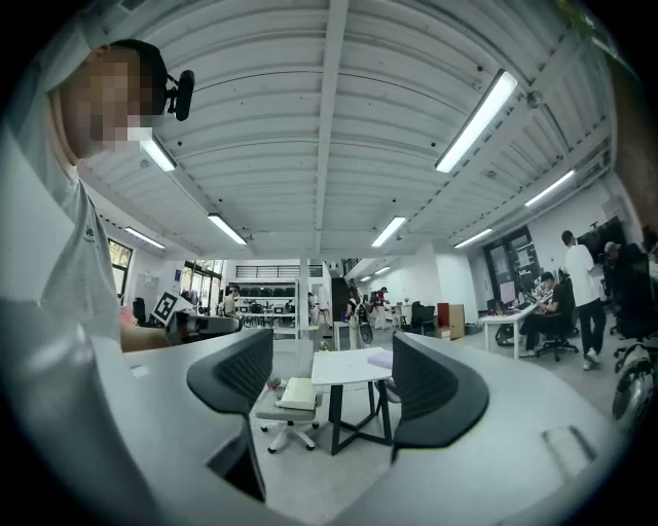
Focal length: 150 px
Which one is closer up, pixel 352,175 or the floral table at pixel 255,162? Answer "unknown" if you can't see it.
unknown
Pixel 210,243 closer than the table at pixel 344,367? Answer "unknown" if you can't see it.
Nope
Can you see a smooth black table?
Nope
